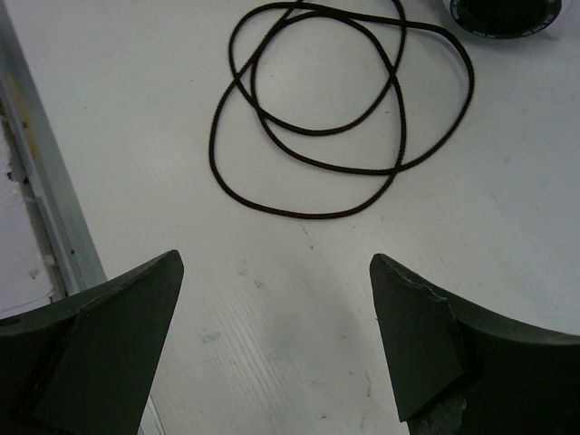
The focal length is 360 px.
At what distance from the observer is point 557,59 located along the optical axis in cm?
27.3

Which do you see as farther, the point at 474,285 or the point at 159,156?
the point at 159,156

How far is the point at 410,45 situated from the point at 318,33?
7.9 cm

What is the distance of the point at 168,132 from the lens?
305 mm

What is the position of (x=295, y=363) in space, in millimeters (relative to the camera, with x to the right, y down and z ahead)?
(4, 98, 247)

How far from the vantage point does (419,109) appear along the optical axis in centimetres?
27.9

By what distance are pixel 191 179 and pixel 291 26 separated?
0.16 metres

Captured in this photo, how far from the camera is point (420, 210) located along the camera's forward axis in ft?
0.85

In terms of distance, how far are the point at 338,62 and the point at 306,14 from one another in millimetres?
58

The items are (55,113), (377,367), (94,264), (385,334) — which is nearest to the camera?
(385,334)

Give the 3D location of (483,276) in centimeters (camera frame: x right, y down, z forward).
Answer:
(13.4, 3.7, 24.4)

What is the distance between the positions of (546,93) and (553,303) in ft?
0.52

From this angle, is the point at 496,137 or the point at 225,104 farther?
the point at 225,104

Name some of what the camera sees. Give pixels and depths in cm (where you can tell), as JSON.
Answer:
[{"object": "ear cup", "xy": [499, 14], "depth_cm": 27.3}, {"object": "bench", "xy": [508, 207], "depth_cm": 25.2}, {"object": "cord", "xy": [318, 132]}]

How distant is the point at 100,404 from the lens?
0.09 m

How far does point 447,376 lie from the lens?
0.08 metres

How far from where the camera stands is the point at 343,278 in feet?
0.84

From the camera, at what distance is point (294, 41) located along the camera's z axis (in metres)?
0.31
